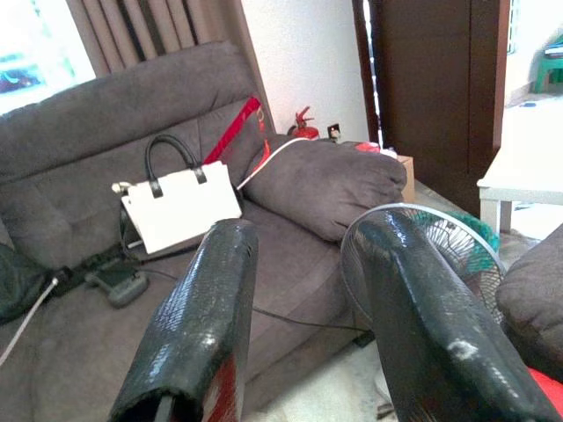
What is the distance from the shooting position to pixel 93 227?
3.190ft

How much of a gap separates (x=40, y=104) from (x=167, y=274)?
0.65 m

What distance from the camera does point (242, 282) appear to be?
0.07m

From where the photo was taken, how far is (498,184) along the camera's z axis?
1.02 m

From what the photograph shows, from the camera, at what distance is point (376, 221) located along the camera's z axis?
9.5 centimetres

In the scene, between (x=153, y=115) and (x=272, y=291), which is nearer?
(x=272, y=291)

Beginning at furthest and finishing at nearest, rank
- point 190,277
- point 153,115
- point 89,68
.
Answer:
1. point 89,68
2. point 153,115
3. point 190,277

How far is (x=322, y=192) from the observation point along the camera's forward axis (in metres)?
0.86

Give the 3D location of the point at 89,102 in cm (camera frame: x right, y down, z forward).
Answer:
(-55.6, -30.6, 100.5)

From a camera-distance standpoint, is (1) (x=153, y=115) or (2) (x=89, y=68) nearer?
(1) (x=153, y=115)

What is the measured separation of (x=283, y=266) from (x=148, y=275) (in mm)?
321

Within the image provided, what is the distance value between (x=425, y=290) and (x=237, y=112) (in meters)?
1.16

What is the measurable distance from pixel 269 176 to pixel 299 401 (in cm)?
62.7

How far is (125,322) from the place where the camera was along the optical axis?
738 millimetres

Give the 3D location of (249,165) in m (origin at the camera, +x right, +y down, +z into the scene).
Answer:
(-0.112, -0.141, 1.148)

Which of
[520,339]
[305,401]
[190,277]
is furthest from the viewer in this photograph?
[305,401]

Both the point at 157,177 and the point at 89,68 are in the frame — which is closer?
the point at 157,177

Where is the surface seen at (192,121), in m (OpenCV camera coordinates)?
(-0.292, -0.279, 1.126)

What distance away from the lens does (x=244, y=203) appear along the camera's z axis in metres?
1.11

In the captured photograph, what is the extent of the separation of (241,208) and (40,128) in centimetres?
59.3

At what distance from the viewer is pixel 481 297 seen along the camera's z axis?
600mm

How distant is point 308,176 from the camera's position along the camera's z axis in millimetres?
917

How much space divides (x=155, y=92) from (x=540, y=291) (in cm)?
104.9
